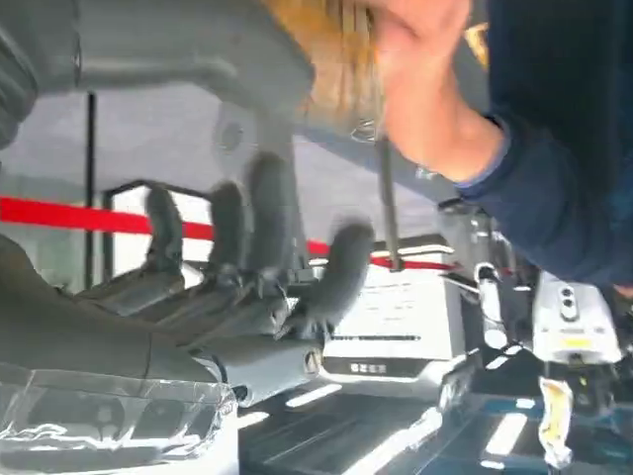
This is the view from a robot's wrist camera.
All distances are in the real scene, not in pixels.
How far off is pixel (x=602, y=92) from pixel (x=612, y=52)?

about 0.040 meters

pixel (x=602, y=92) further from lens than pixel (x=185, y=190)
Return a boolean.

false

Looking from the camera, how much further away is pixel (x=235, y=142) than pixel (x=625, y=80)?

about 0.854 meters

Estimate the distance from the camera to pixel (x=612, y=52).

about 0.463 meters

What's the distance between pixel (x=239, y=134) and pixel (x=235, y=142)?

about 0.031 meters

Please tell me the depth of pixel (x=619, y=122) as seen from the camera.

about 0.464 meters

